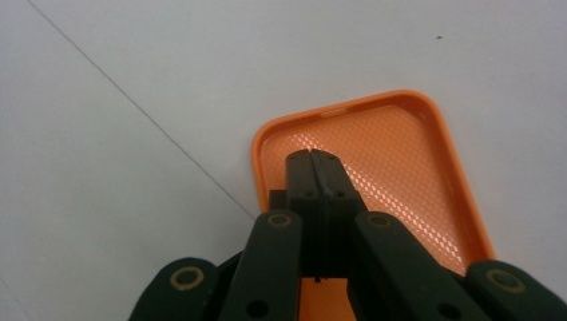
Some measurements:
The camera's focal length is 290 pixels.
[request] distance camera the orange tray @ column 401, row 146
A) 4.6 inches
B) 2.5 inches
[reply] A
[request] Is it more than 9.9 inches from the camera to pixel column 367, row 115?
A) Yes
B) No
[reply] B
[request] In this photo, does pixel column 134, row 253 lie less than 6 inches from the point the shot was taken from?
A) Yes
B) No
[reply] A
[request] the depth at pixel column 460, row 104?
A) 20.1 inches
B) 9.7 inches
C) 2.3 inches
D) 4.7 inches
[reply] D
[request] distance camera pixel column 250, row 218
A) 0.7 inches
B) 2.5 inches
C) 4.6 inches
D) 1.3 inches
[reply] C
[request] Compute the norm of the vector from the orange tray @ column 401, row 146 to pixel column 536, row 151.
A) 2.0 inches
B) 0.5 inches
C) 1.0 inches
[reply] A
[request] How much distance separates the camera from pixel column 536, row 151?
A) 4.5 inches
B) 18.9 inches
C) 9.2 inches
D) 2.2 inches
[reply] A
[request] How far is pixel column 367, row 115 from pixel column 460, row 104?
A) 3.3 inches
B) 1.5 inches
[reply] B
